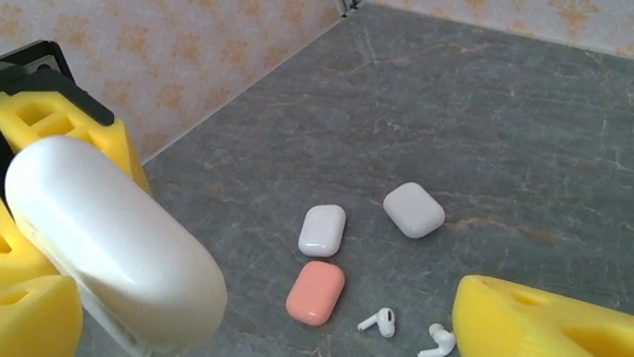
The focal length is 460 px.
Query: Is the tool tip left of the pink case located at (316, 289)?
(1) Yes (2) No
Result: 1
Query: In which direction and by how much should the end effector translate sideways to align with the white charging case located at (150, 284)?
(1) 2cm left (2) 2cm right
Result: 1
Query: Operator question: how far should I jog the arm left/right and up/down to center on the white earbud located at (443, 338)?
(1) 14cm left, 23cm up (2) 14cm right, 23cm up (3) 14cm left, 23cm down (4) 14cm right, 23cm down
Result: 4
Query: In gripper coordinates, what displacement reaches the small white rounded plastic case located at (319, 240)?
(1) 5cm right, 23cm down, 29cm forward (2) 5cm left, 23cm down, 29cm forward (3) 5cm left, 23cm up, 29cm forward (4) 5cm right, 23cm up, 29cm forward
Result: 1
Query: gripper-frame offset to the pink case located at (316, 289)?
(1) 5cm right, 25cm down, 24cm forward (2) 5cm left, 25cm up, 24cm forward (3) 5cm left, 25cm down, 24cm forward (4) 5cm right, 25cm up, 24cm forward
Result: 1
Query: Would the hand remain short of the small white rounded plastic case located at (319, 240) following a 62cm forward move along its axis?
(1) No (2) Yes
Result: 1
